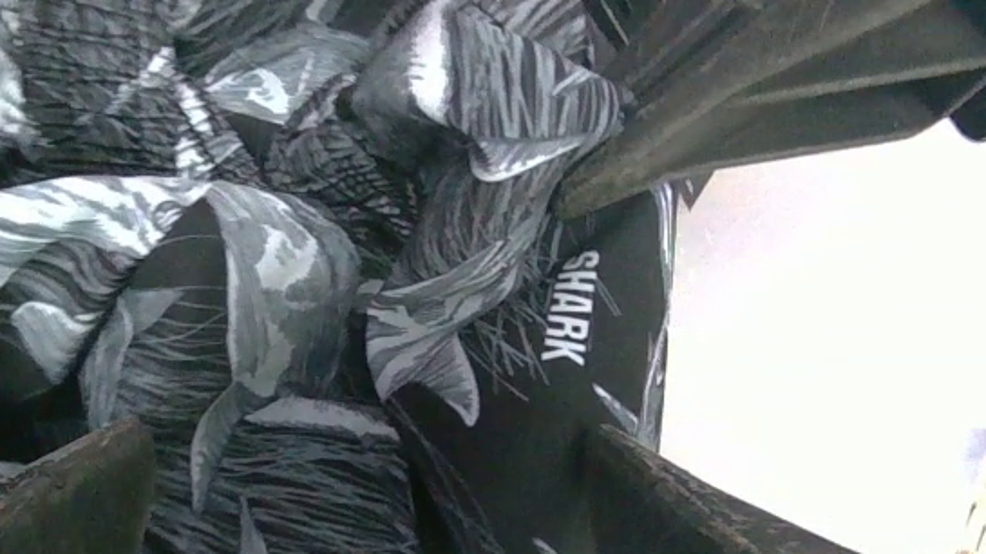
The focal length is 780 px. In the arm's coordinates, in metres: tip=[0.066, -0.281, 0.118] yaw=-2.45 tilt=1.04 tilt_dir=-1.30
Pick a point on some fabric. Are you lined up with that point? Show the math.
Fabric: pixel (136, 152)
Spot straight below the gripper: (320, 431)
Gap right in the picture ≈ -0.021 m
Gap up in the picture ≈ 0.068 m
Picture right, in the arm's axes = (cos(yaw), sin(yaw)) = (cos(-2.45), sin(-2.45)) = (-0.770, -0.638)
Picture up, in the arm's axes = (-sin(yaw), cos(yaw)) = (0.638, -0.770)
Move = gap right × picture right + gap up × picture up = -0.021 × (-0.770, -0.638) + 0.068 × (0.638, -0.770) = (0.060, -0.039) m
Goal = tip + move = (0.066, -0.281) + (0.060, -0.039) = (0.126, -0.320) m
Distance to move = √(0.060² + (-0.039)²) = 0.072 m
Lined up (within 0.02 m)? 0.072 ≥ 0.02, so no
